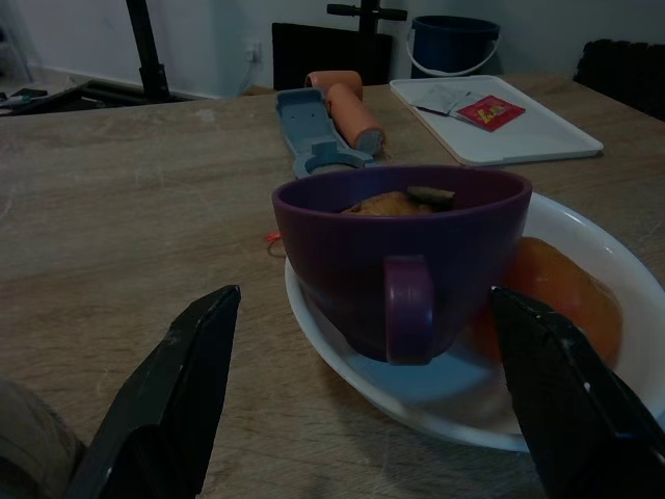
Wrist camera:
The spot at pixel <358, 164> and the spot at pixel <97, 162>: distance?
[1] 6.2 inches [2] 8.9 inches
[2] 8.9 inches

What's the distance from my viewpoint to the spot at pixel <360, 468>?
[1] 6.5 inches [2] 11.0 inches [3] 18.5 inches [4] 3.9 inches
[1] 6.5 inches

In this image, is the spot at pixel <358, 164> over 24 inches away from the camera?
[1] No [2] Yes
[1] No

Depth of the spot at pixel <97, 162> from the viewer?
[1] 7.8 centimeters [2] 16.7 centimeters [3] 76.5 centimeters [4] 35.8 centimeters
[4] 35.8 centimeters

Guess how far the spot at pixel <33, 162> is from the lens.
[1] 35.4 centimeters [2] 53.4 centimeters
[1] 35.4 centimeters

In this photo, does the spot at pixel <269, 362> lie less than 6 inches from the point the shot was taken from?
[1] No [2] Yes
[1] No

